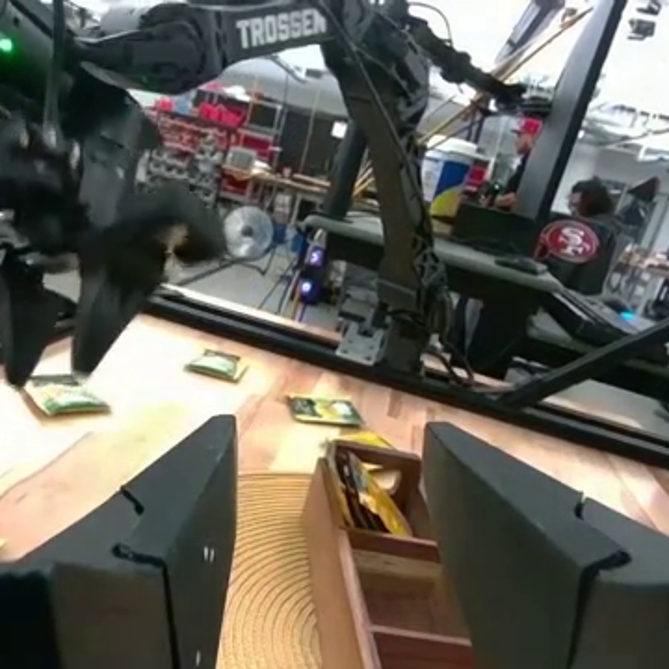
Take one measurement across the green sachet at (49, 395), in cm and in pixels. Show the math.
Real size ≈ 5.4 cm
Opposite edges: (26, 395), (93, 395)
Size in pixels = 93 - 26 = 67 px
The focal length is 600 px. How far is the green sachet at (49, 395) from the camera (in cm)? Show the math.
Depth = focal length * real size / size in pixels = 600 * 5.4 / 67 = 48.4 cm
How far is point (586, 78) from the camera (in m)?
0.960
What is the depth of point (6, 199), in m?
0.325
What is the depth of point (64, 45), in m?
0.332
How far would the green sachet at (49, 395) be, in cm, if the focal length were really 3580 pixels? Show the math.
Depth = focal length * real size / size in pixels = 3580 * 5.4 / 67 = 288.5 cm
